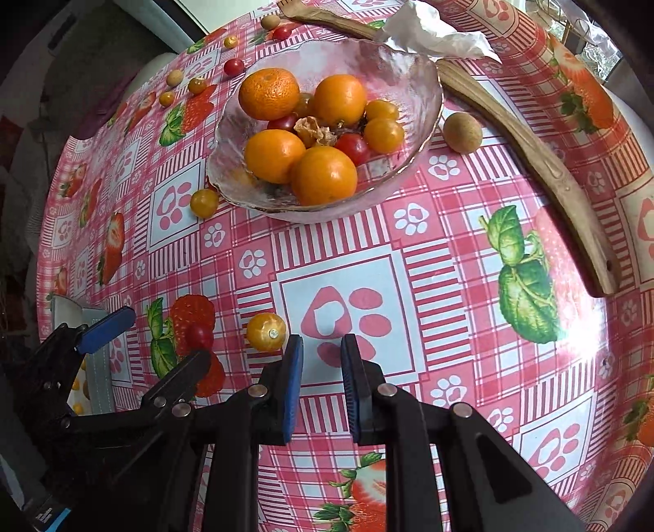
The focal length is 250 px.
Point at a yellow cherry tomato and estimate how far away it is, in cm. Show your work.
Location: (266, 332)
Edges: (257, 350), (276, 314)
Apparent size = sqrt((276 - 257)**2 + (350 - 314)**2) = 41 px
Real size ~ 2.2 cm
Depth = focal length * real size / apparent size = 250 * 2.2 / 41 = 13.4 cm
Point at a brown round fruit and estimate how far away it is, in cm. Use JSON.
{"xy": [462, 132], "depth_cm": 10.6}
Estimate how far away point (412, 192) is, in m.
0.131
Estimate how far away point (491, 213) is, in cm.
11.5
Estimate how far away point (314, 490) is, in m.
0.124
